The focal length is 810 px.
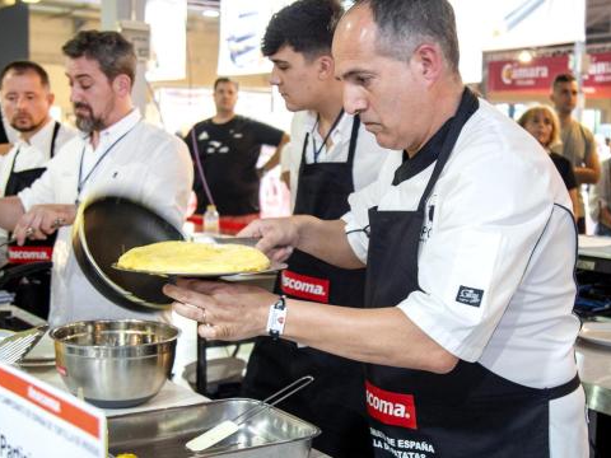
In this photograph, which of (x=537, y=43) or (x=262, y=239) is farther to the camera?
(x=537, y=43)

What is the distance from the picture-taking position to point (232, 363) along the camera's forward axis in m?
4.52

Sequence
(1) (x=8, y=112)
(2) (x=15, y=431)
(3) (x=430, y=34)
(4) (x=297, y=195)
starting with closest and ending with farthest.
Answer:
(2) (x=15, y=431), (3) (x=430, y=34), (4) (x=297, y=195), (1) (x=8, y=112)

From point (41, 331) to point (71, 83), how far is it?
4.59 ft

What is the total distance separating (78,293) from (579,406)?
1.66 metres

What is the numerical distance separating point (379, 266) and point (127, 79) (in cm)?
154

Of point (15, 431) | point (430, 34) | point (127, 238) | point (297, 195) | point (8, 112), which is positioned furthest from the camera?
point (8, 112)

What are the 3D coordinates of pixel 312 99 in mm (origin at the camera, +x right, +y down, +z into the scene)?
(20, -379, 2387)

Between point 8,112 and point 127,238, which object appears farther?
point 8,112

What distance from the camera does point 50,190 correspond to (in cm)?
295

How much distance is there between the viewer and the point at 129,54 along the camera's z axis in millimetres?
2800

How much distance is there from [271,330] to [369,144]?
1.06m

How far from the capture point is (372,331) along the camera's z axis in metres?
1.39

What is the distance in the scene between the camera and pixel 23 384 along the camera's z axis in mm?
1024

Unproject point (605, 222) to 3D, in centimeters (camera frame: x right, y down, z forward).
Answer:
(219, -5, 601)

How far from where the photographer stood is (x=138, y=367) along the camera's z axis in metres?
1.56

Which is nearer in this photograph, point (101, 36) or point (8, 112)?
point (101, 36)

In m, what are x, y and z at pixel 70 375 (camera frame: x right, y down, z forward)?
(-0.46, 0.29, 1.57)

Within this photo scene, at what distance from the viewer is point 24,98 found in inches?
143

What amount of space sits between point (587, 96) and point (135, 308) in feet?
39.9

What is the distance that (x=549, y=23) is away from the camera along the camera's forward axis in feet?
15.1

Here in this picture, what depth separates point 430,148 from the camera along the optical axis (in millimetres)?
1553

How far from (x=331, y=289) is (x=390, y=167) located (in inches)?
21.6
